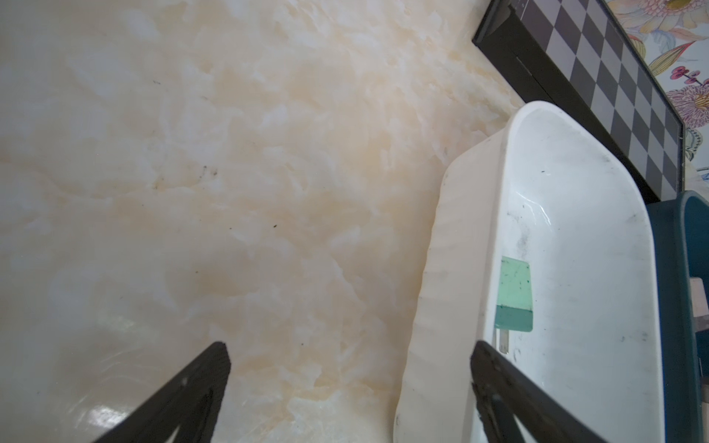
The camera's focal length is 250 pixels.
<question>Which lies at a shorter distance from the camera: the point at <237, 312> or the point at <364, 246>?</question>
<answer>point at <237, 312></answer>
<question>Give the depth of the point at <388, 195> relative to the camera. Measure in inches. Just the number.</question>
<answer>6.8</answer>
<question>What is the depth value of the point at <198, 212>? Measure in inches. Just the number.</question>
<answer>5.0</answer>
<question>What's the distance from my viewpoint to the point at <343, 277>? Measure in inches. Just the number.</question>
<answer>6.0</answer>
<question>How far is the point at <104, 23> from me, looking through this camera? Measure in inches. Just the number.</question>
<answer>4.8</answer>
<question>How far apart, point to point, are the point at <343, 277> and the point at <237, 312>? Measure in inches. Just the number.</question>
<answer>2.4</answer>
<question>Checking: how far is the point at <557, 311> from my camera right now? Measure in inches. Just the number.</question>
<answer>8.2</answer>
